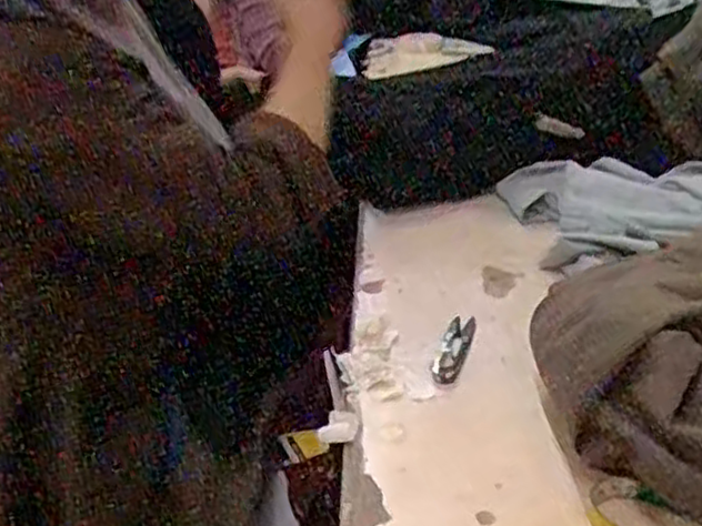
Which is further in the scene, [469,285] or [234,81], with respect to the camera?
[234,81]

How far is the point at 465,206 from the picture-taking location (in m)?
0.934

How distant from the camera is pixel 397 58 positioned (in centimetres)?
167.9

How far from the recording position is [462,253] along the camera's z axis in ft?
2.669

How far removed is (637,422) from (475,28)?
1.525 meters

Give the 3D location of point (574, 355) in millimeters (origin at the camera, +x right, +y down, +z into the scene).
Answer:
(144, 60, 521)

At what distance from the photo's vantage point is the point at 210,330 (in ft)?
2.280

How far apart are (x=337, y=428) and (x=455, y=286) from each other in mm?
245

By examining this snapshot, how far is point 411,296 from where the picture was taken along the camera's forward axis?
0.752 metres

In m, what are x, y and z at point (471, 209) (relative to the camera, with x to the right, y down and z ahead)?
(0.139, -0.062, 0.925)

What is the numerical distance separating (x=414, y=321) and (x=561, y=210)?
24.6 cm

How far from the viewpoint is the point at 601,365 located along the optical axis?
0.500m

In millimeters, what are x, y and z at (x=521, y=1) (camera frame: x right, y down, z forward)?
(380, -584, 1795)

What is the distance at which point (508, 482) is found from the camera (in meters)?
0.513

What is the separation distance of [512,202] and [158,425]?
1.484 ft

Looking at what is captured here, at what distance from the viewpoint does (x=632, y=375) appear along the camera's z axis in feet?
1.580

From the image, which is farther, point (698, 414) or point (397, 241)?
point (397, 241)

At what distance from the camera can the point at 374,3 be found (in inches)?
64.79

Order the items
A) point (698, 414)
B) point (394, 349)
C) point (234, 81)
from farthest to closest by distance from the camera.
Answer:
point (234, 81), point (394, 349), point (698, 414)

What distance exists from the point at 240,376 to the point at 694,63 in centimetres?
67.4

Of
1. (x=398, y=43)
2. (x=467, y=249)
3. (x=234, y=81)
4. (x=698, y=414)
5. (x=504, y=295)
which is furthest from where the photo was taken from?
(x=398, y=43)

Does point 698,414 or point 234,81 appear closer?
point 698,414

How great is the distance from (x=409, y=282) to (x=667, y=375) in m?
0.340
